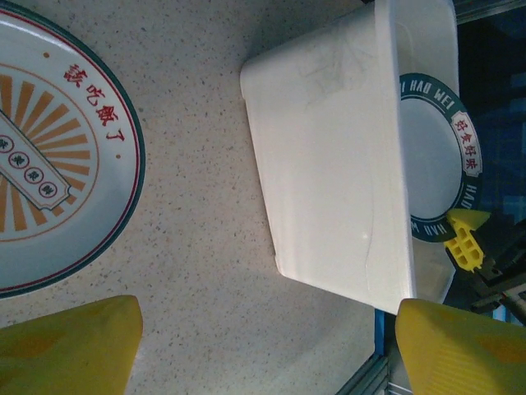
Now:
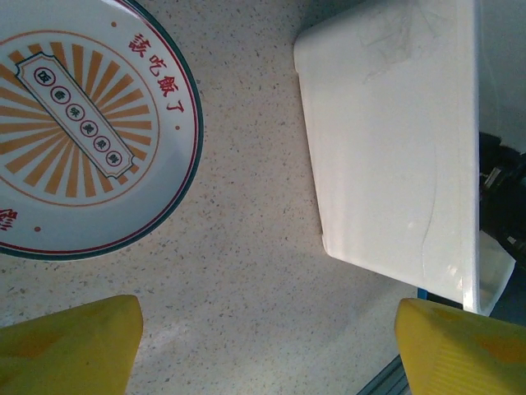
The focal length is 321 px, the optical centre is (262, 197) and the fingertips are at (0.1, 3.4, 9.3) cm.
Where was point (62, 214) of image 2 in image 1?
out of view
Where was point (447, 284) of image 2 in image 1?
[389, 297]
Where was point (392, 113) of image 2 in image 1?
[331, 139]
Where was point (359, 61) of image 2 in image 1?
[299, 90]
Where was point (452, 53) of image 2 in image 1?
[377, 85]
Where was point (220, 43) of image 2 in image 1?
[164, 71]
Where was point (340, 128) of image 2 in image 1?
[286, 153]
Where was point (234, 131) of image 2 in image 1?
[180, 157]
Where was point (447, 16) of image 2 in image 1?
[371, 52]
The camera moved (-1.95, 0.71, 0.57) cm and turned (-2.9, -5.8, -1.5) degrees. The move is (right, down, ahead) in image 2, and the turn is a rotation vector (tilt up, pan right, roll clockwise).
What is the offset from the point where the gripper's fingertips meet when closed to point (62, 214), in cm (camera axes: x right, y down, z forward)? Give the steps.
Same point in image 1: out of view, so can't triangulate
Depth ≈ 20.8 cm
Right of the camera = (x - centre x) · depth / focal length = (62 - 262) · 20.8 / 321 = -13.0 cm
Down from the camera = (y - centre y) · depth / focal length = (214 - 197) · 20.8 / 321 = 1.1 cm
From the fingertips = (right, down, depth) - fingertips = (-13.0, 1.1, 20.8) - (0.1, 3.4, 9.3) = (-13.1, -2.3, 11.5) cm
Between the fingers? no
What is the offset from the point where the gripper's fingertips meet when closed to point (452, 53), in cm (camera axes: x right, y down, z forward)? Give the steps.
Same point in image 1: (377, 85)
Lens distortion: small
With the camera's turn undone = (377, 85) rotated by (2.9, 5.8, 1.5) degrees = (421, 65)
Disparity in x = 421 - 452 = -31 px
Pixels from centre = 421 - 262 = 159 px
Depth = (focal length · move right - pixels from centre · move ahead) / disparity = (321 · (-1.95) - 159 · 0.57) / (-31) = (-625.95 - 90.63) / (-31) = -716.58 / (-31) = 23.1 cm
Right of the camera ≈ 13.8 cm
Down from the camera ≈ -10.5 cm
From the fingertips = (right, down, depth) - fingertips = (13.8, -10.5, 23.1) - (0.1, 3.4, 9.3) = (13.7, -13.9, 13.8) cm
Between the fingers? no
